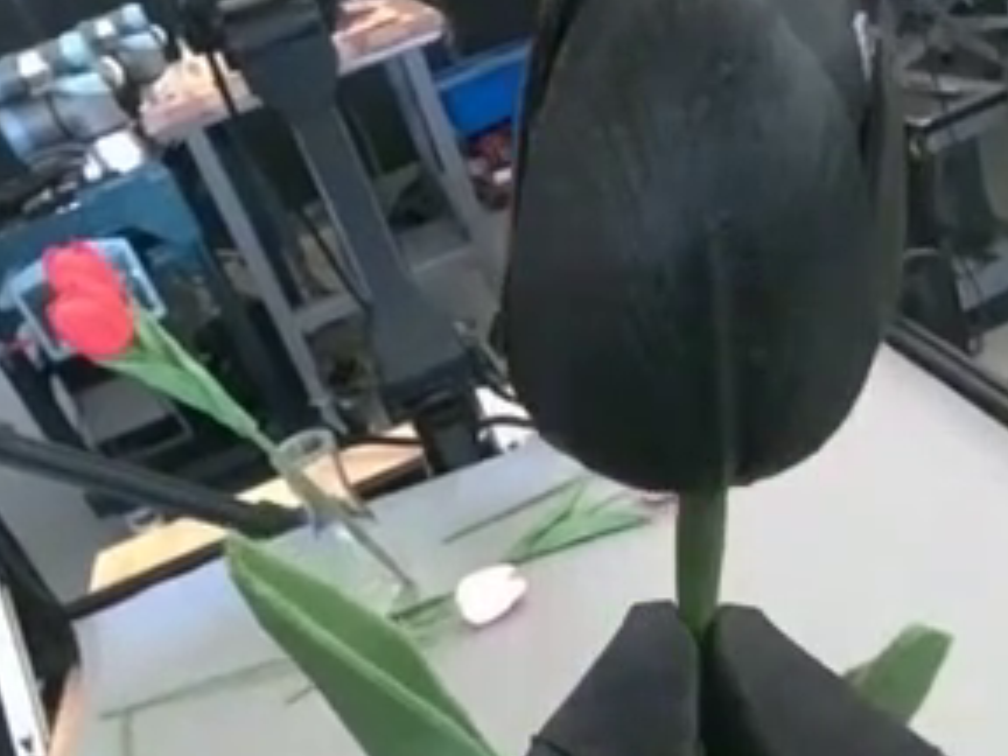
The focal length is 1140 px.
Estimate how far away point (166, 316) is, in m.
2.797
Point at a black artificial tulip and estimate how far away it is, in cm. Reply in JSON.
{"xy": [701, 288], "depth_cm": 9.0}
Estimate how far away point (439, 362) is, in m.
0.887
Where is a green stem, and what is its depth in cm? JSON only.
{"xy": [701, 526], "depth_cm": 10.5}
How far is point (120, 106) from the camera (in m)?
2.655
